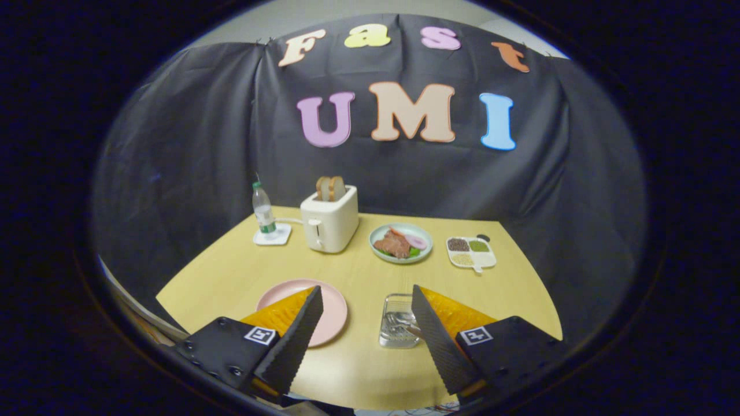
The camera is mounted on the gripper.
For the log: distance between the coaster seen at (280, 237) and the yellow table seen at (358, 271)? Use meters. 0.335
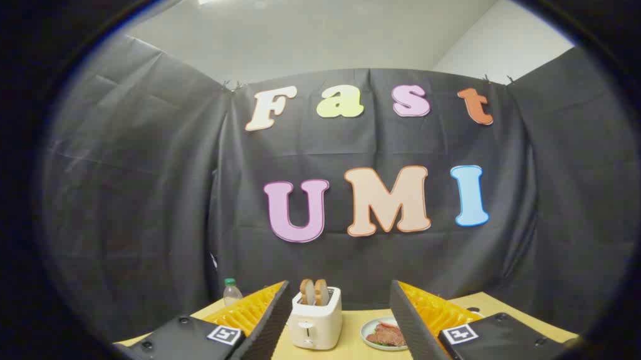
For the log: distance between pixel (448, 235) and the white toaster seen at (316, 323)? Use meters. 0.638
